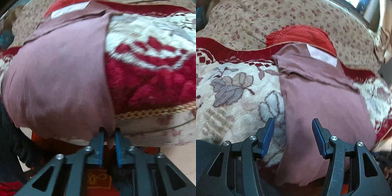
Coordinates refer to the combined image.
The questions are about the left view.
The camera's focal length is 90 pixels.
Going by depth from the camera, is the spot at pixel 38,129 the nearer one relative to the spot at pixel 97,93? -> No.
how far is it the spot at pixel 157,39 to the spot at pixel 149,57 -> Roughly 0.060 meters in a straight line.
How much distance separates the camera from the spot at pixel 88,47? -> Depth: 0.117 meters.
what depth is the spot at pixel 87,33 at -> It's about 0.137 meters away.
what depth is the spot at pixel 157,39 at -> Somewhere near 0.109 meters.
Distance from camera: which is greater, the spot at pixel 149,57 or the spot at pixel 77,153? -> It would be the spot at pixel 149,57.
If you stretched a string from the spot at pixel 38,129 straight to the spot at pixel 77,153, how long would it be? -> Looks like 0.123 meters.
